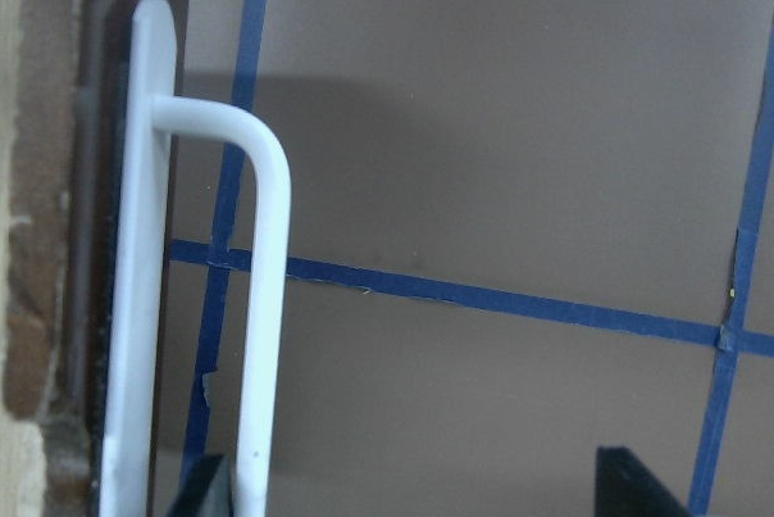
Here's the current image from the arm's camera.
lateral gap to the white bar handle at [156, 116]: left by 5.6 centimeters
